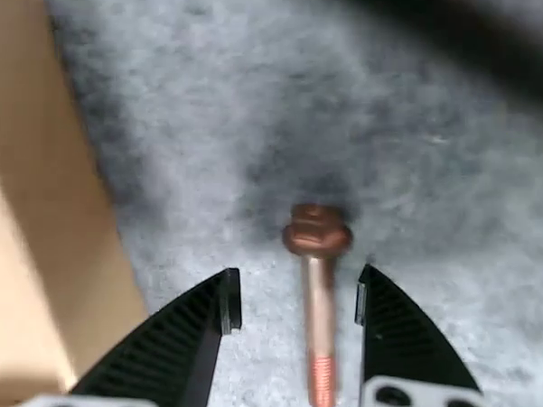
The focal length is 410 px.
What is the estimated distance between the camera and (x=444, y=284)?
0.131 meters

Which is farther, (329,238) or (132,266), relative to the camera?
(132,266)

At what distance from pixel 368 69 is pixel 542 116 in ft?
0.148

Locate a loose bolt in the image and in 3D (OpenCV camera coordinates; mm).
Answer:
(316, 256), at (14, 16, 124)

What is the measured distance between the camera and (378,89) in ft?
0.368

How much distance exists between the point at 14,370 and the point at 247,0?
0.216 metres

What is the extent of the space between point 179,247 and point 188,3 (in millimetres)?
83

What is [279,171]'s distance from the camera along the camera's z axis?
0.426 feet

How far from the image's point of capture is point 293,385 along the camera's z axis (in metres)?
0.167

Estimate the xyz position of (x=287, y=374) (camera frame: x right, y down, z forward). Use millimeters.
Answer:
(6, 68, 165)

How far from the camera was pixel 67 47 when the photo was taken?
0.130 meters

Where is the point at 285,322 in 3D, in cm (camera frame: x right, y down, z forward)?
(0.5, 4.5, 15.5)

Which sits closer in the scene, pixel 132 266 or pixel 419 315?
pixel 419 315

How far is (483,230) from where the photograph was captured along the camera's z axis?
12.1cm

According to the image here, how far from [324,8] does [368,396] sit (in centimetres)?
9.2

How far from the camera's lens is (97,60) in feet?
0.422

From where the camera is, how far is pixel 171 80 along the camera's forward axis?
0.125 meters
